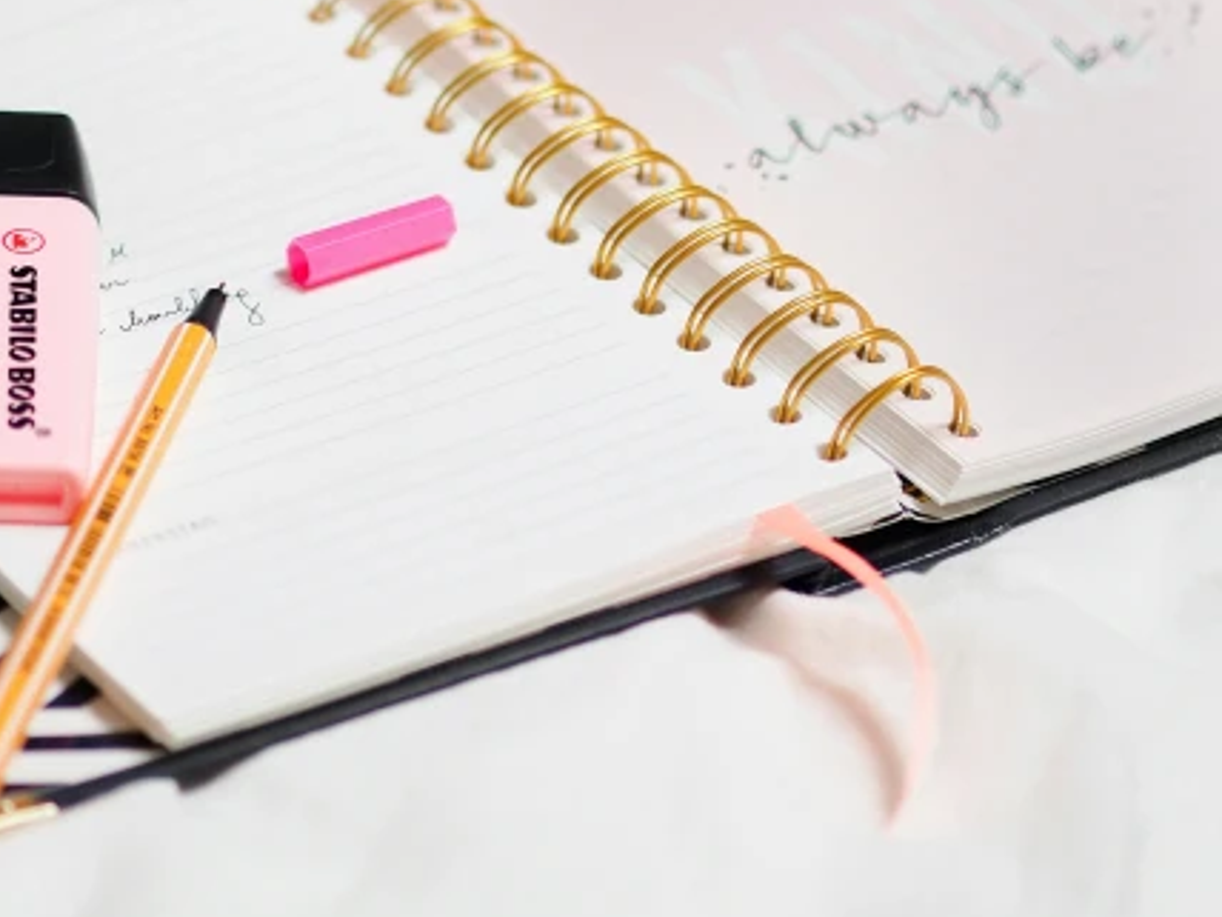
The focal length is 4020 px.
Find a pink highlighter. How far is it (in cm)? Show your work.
Position in the image: (18, 318)
Opposite edges: (15, 521), (21, 112)
Apparent span = √((21 − 15)² + (521 − 112)²) = 409 px
Physical span ≈ 7.6 cm
Distance = focal length × physical span ÷ apparent span = 4020 × 7.6 ÷ 409 = 74.7 cm
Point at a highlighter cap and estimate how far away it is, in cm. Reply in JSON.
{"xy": [18, 158], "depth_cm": 78.0}
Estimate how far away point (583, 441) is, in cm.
75.1
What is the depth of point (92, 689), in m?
0.704
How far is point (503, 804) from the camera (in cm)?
71.2
